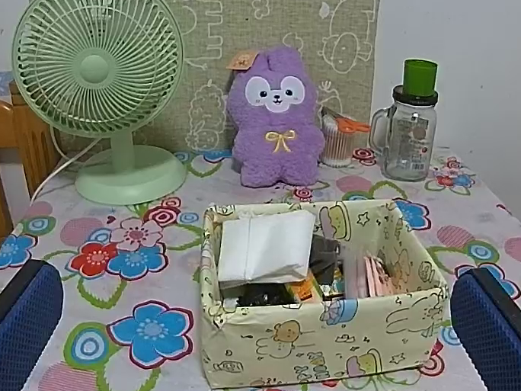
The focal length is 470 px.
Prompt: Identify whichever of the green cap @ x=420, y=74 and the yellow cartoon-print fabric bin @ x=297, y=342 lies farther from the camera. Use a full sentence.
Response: Of the pair the green cap @ x=420, y=74 and the yellow cartoon-print fabric bin @ x=297, y=342, the one farther out is the green cap.

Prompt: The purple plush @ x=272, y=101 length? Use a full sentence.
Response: In the real world, the longest dimension of the purple plush @ x=272, y=101 is about 0.213 meters.

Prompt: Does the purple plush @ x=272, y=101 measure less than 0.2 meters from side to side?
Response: yes

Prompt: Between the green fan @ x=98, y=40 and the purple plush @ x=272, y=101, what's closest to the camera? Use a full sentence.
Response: Comparing the green fan @ x=98, y=40 with the purple plush @ x=272, y=101, the nearer to the camera is the green fan.

